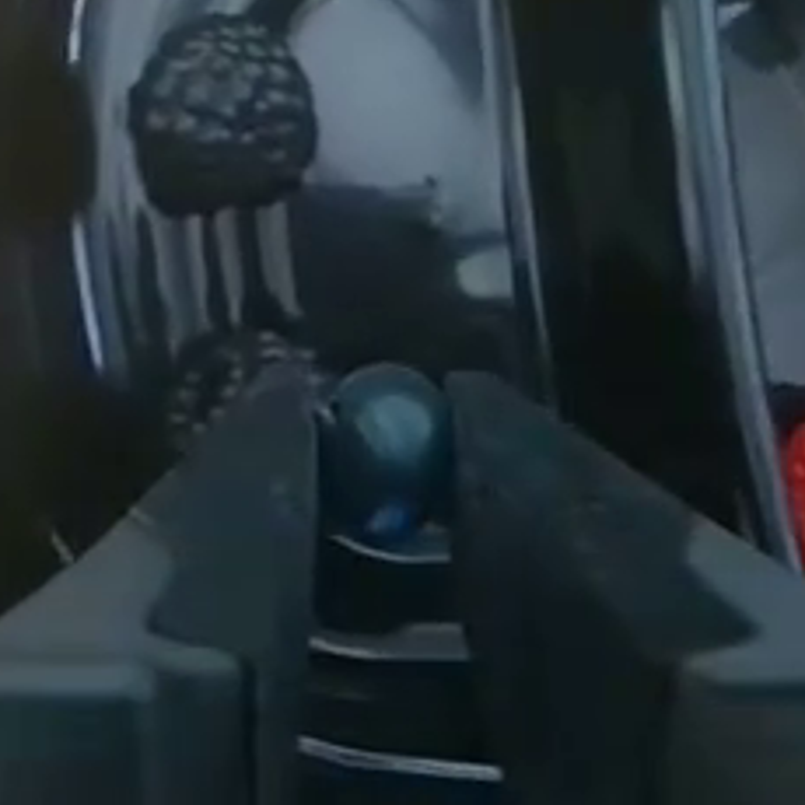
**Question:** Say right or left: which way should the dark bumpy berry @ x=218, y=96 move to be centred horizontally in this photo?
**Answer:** Right

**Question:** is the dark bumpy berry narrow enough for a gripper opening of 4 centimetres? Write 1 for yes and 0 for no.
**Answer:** 1

